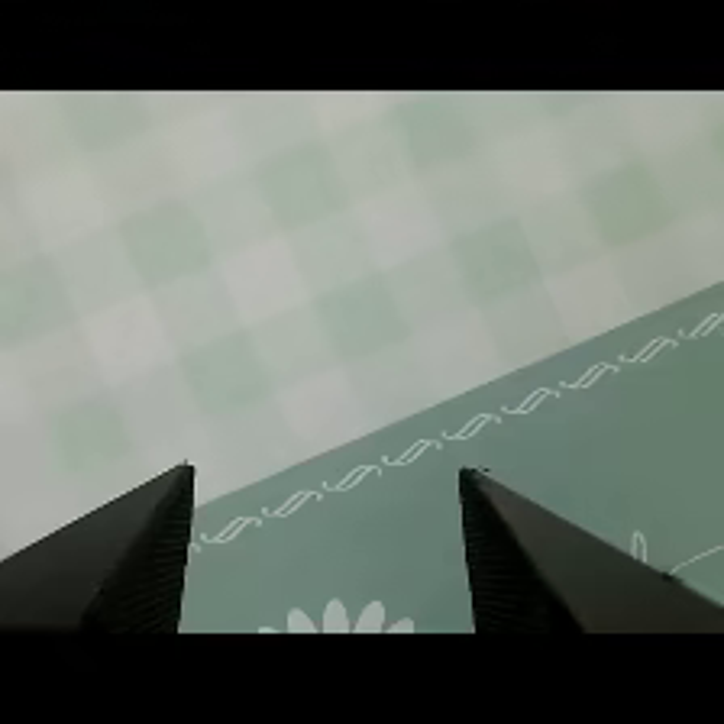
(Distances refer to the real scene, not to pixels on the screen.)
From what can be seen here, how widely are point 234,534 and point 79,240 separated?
0.172 meters

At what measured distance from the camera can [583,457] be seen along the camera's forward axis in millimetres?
412

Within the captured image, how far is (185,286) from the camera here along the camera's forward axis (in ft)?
1.318

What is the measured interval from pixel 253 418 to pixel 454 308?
0.120 m

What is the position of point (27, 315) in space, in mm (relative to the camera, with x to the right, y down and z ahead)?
(-159, -31, 398)

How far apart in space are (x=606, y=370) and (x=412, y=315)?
108 mm

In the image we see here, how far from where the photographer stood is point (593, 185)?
0.412 m

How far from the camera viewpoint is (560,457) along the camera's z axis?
16.19 inches

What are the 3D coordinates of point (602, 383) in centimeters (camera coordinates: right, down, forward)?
(14.1, 0.4, 41.2)

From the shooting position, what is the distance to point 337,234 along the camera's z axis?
40.5 cm

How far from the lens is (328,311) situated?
405 mm

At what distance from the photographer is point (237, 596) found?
0.405 m

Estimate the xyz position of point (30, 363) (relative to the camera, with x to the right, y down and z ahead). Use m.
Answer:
(-0.157, -0.006, 0.398)

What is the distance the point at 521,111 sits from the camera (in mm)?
411

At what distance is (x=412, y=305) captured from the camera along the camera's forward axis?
40.7 cm

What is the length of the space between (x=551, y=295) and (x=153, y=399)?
0.706ft

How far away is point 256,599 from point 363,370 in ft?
0.434

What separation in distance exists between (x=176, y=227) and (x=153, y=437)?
4.31 inches
